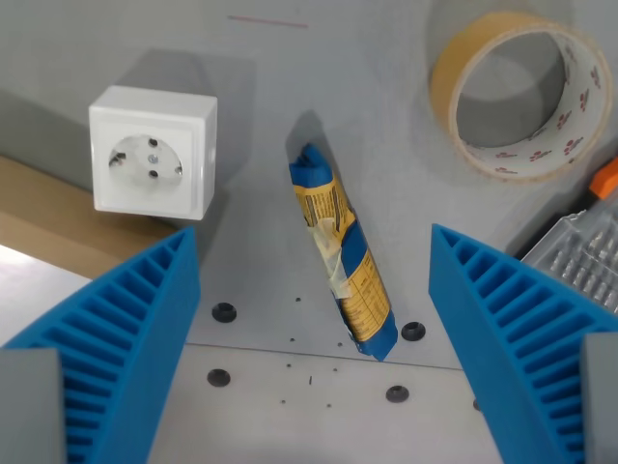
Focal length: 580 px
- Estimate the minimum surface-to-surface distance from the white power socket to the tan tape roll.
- Approx. 0.12 m
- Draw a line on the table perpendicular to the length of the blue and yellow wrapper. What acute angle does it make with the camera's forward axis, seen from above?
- Approx. 70 degrees
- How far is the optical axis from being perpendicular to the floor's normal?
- Approx. 63 degrees
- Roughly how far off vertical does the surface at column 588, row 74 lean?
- Approx. 0 degrees
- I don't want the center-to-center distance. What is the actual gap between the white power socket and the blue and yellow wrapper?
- Approx. 0.04 m
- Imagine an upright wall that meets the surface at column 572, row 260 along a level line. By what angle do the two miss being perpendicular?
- Approx. 8 degrees
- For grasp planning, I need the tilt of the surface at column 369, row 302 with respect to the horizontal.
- Approx. 47 degrees
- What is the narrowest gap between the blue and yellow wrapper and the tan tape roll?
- Approx. 0.07 m
